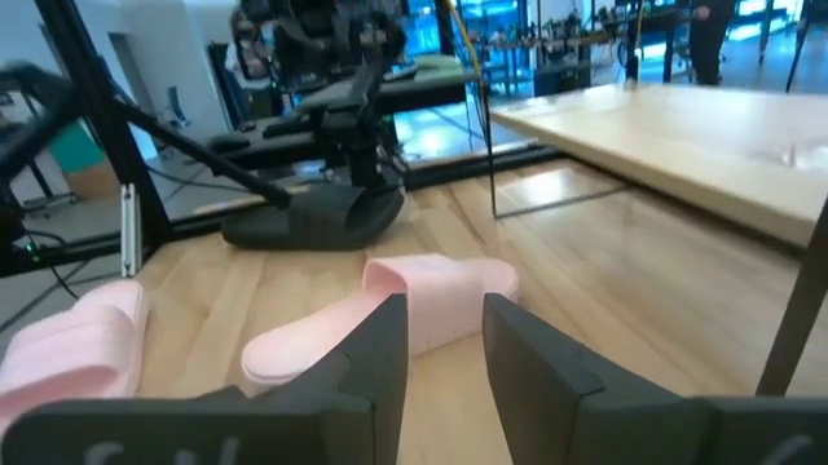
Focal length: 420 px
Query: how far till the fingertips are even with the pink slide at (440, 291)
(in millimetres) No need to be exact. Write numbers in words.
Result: two hundred eleven millimetres
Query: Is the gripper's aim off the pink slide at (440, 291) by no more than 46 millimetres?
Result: no
